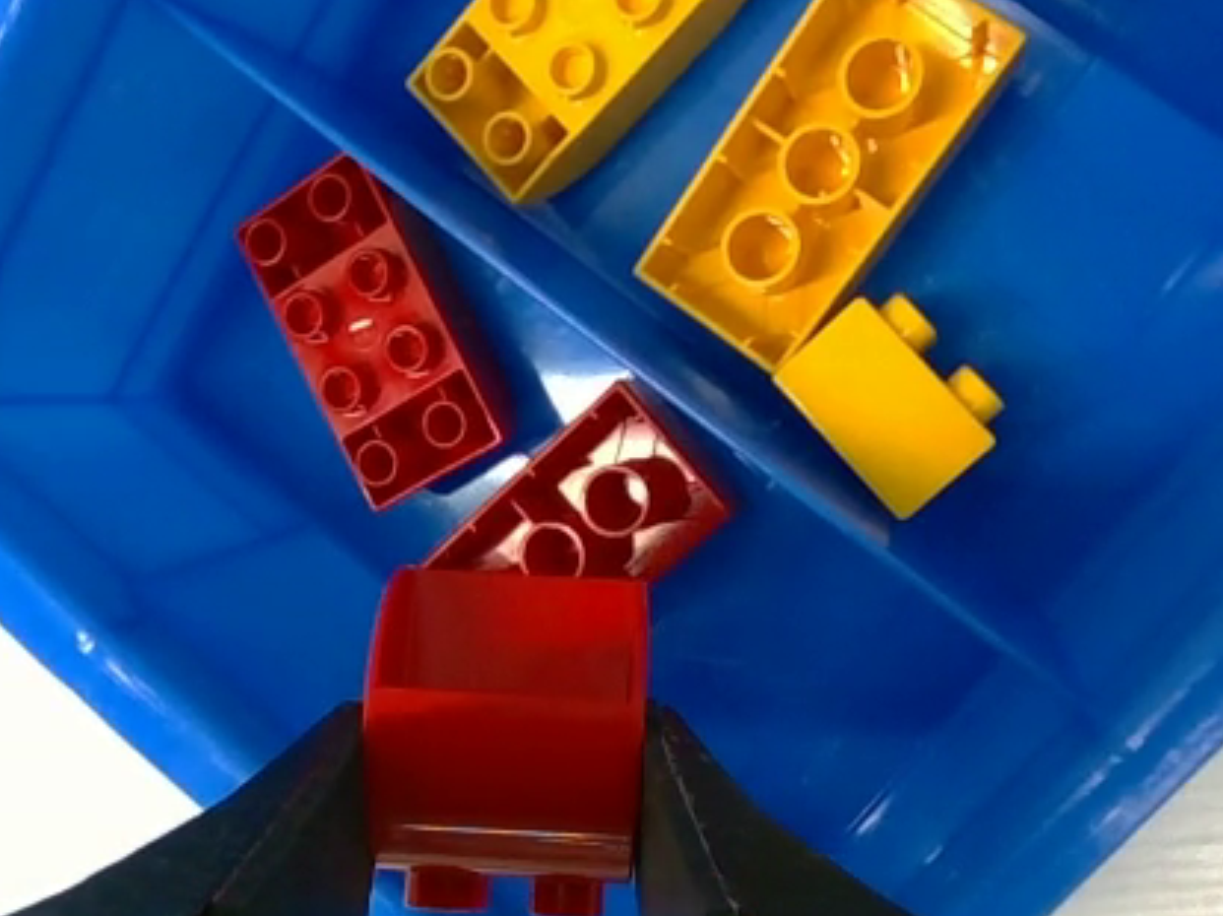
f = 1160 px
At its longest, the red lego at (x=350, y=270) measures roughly 0.062 meters.
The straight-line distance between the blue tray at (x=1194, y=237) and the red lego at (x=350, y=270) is 0.149 meters.
